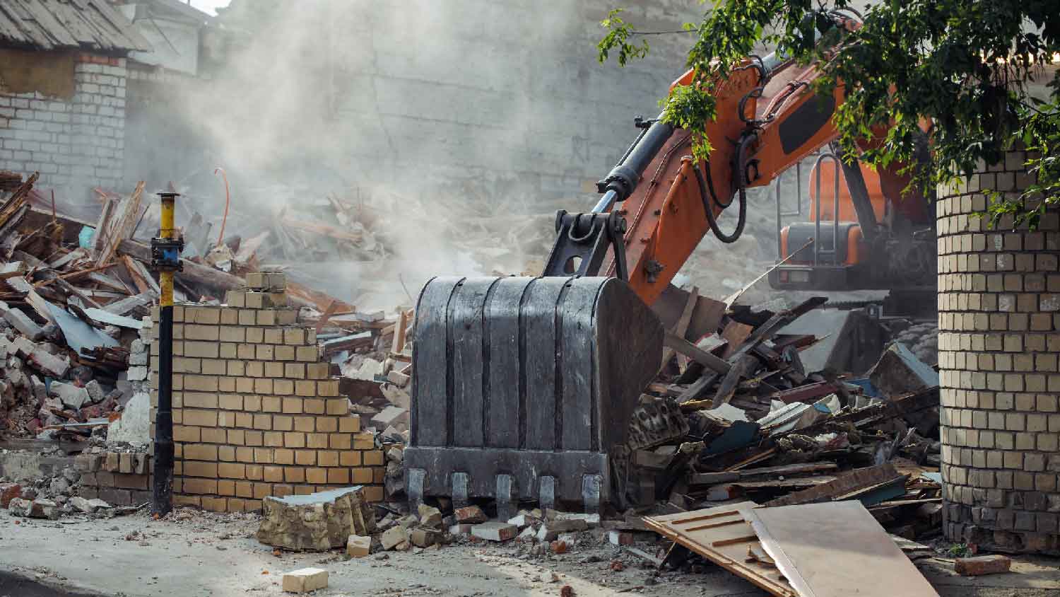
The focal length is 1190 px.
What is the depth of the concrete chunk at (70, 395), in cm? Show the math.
Edges: (49, 387), (90, 401)
Real size ≈ 38.6 cm
Apparent size = √((90 - 49)² + (401 - 387)²) = 43 px
Depth = focal length · real size / apparent size = 1190 · 38.6 / 43 = 1068.2 cm
